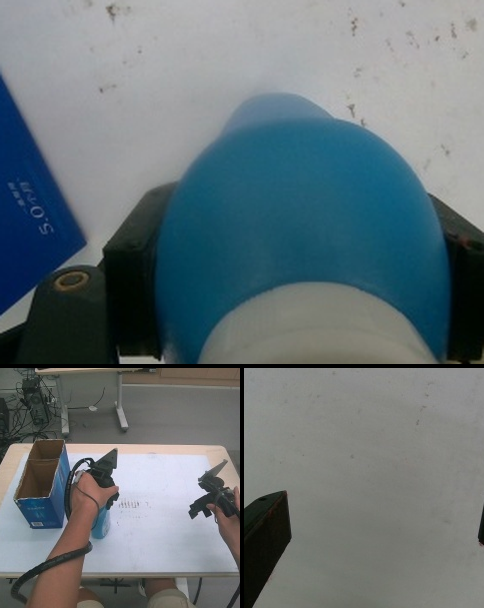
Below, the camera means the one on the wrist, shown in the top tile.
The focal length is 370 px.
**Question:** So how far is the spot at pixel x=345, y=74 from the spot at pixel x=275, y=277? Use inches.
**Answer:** 6.7

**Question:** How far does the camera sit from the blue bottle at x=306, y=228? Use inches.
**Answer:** 2.5

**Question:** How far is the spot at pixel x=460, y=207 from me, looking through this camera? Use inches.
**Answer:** 8.7

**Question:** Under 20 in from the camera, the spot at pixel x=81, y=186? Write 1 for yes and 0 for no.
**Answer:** 1

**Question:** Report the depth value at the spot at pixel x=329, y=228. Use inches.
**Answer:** 2.5

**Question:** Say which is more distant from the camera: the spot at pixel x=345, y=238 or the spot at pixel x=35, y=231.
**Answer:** spot at pixel x=35, y=231

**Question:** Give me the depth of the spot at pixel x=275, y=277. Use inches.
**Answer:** 2.4

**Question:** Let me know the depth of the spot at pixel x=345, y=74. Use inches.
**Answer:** 8.1

